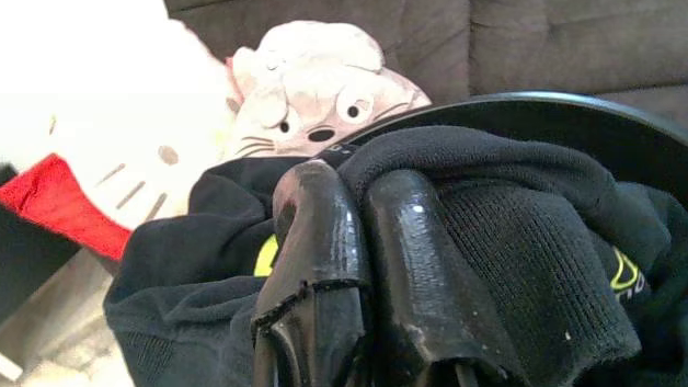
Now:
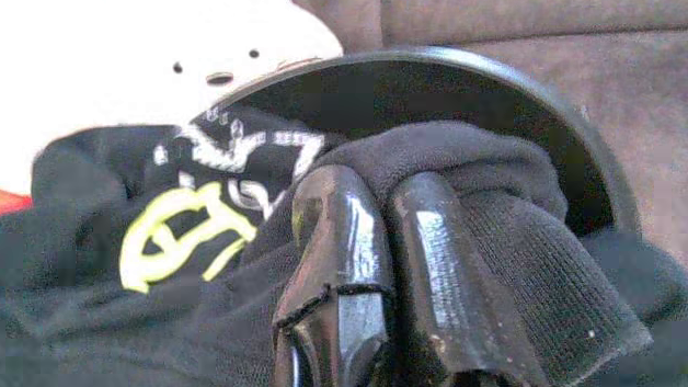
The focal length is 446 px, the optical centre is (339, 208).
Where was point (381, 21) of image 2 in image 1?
[470, 79]
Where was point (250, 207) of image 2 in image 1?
hidden
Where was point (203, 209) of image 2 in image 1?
hidden
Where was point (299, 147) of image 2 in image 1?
hidden
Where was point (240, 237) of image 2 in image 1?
hidden
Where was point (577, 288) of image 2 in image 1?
on the gripper
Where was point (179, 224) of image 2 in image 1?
hidden
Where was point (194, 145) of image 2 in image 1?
hidden
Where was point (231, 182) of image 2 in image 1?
hidden
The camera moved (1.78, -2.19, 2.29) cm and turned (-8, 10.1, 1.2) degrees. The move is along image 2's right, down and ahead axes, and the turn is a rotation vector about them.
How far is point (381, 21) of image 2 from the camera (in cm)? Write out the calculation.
Match in image 1: (470, 79)
Lens distortion: small
With the camera's turn undone = (470, 79) rotated by (8, -10.1, -1.2) degrees = (389, 12)
Disparity in y = 12 - 21 = -9 px, too small to triangulate
Depth ~ 84.1 cm
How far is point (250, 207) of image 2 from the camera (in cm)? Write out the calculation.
Match in image 1: hidden, so can't triangulate
Depth ~ 25.0 cm
